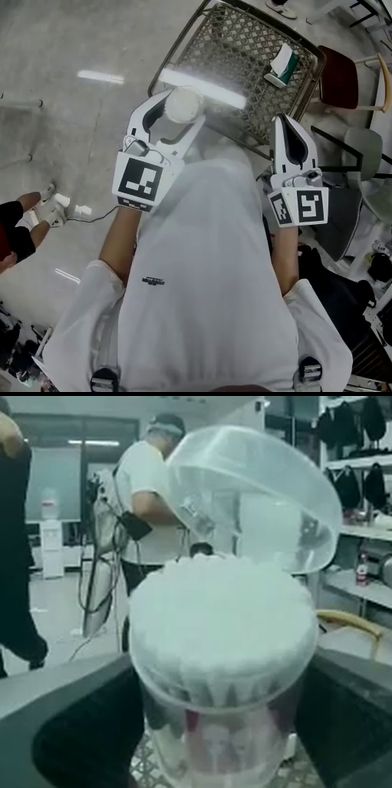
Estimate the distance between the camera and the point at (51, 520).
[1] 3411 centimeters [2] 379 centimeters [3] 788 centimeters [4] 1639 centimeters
[2] 379 centimeters
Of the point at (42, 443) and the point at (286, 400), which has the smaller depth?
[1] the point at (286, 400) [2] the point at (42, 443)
[2] the point at (42, 443)
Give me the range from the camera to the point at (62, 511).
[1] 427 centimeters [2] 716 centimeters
[1] 427 centimeters
